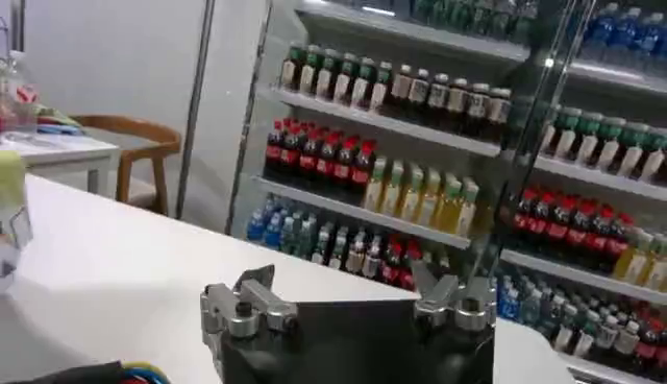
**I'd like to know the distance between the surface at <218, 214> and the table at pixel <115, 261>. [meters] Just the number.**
1.690

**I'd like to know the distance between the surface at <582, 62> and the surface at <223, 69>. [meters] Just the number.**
1.694

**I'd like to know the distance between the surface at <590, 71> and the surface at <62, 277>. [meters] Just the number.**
1.515

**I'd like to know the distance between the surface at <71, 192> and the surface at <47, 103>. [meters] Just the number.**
2.144

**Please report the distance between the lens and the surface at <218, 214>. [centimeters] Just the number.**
213.7

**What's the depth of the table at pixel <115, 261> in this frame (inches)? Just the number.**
19.6

